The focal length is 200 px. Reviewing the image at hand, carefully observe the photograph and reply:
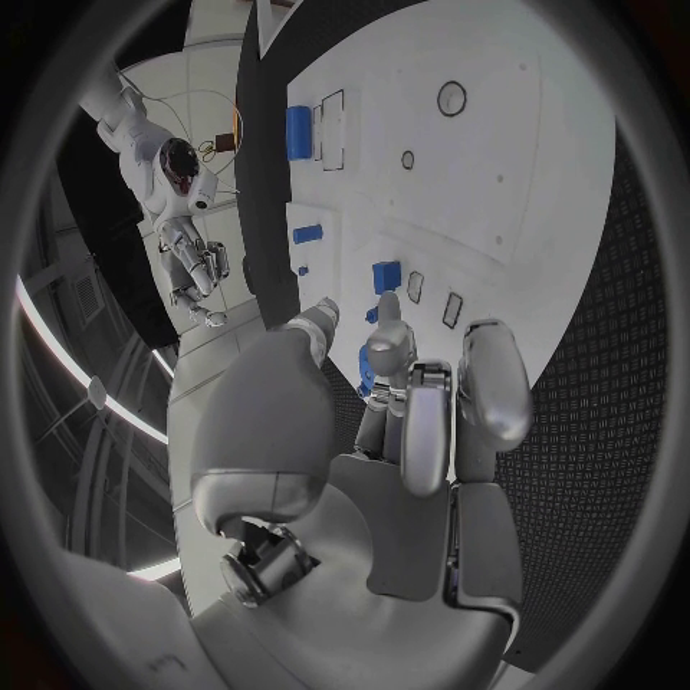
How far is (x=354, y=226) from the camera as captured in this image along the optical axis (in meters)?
0.199

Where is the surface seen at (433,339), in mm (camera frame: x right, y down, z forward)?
(74, -5, 159)

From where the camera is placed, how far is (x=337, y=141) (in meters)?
0.152

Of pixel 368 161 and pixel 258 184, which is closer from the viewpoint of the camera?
pixel 368 161

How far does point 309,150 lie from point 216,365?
2.145m

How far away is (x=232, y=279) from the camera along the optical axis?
164.3cm

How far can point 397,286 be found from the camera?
16.7cm

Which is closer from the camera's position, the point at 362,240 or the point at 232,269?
the point at 362,240

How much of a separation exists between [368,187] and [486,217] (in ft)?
0.374

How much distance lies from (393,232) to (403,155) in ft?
0.178

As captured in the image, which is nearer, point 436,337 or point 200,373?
point 436,337

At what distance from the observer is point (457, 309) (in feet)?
0.425

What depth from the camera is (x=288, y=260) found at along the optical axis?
1.327 feet

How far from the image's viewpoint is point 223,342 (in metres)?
2.131

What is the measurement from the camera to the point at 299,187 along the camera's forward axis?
0.861ft

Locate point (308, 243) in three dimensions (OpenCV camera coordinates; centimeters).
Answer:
(-6.1, -12.6, 27.3)

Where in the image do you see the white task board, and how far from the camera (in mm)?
(503, 189), 77 mm

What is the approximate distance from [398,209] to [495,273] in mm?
87
